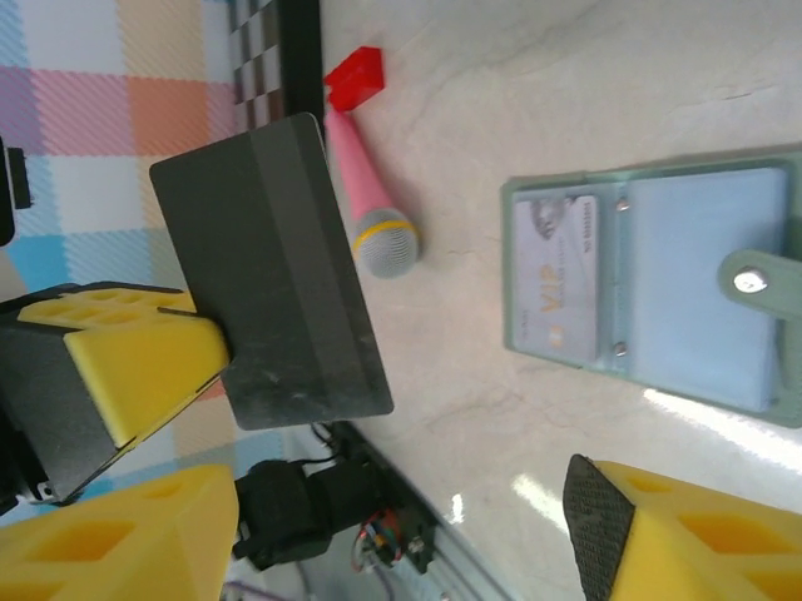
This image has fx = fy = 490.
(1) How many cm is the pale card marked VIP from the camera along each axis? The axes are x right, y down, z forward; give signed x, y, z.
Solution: (8.8, -0.6, 26.8)
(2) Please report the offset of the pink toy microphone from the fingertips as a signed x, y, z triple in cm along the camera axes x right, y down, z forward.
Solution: (-2.1, -11.0, 29.1)
